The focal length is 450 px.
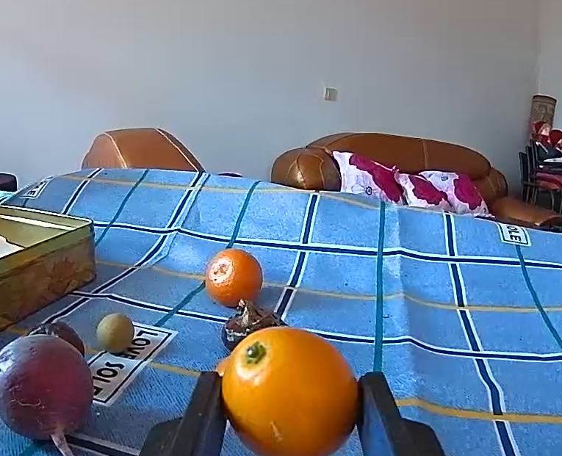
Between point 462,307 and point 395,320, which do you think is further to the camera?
point 462,307

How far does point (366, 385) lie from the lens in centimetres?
10.5

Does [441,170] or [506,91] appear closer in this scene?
[441,170]

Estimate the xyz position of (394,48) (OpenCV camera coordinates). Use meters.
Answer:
(0.853, -1.377, 3.173)

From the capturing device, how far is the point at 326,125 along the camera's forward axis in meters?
3.087

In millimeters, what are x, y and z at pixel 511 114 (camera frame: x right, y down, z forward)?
(2234, -1147, 3907)

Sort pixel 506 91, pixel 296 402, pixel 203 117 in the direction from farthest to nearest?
pixel 506 91, pixel 203 117, pixel 296 402

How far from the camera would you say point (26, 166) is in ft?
7.560

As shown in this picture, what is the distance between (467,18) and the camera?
3413mm

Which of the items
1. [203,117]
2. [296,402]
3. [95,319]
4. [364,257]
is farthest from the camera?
[203,117]

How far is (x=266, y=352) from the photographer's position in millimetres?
101

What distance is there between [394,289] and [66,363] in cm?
29.2

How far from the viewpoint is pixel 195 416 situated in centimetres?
9.2

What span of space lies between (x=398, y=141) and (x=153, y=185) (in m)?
2.814

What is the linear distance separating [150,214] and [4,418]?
369mm

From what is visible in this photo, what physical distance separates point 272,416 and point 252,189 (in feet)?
1.474

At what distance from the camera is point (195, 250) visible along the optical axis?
17.98 inches

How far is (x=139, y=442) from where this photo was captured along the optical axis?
190 mm

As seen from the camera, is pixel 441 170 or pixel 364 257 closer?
pixel 364 257

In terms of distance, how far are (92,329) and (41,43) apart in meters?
2.511

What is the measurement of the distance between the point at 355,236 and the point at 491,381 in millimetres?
235

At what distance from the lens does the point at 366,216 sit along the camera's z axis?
48.9 centimetres

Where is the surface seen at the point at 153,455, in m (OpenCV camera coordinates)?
(-0.026, 0.046, 0.081)
